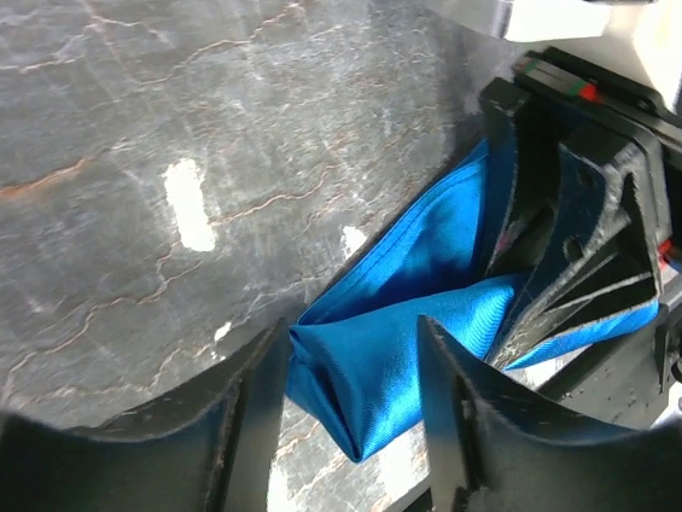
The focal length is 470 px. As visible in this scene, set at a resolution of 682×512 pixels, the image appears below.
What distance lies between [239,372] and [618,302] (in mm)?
166

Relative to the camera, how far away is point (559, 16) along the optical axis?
0.115m

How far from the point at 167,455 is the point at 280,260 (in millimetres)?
120

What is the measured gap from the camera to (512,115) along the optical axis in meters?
0.170

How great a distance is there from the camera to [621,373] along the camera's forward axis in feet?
1.212

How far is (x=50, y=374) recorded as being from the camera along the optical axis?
0.438 ft

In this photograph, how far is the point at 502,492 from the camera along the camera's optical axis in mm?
61

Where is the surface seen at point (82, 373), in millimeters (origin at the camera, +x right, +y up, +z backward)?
(-75, -34, -138)

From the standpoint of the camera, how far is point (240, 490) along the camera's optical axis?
8.6 centimetres

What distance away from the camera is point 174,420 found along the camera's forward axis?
73 millimetres

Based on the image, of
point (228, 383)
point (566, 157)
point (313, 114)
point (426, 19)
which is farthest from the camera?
point (426, 19)

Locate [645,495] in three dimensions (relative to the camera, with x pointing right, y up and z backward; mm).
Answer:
(25, -19, -36)

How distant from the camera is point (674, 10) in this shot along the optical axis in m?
0.126

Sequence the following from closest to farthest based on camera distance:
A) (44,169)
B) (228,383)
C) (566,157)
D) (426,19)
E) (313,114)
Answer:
1. (228,383)
2. (44,169)
3. (566,157)
4. (313,114)
5. (426,19)

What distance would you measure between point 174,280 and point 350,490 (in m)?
0.129

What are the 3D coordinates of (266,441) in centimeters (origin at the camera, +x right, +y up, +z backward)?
(-1.7, -4.3, -10.9)

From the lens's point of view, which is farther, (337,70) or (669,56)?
(337,70)

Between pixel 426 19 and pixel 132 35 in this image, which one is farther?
pixel 426 19

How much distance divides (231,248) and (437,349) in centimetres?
8.0

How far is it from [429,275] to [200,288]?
0.327 ft

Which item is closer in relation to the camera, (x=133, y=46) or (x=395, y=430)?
(x=133, y=46)

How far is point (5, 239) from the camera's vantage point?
0.405 feet

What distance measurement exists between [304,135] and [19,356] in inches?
4.32
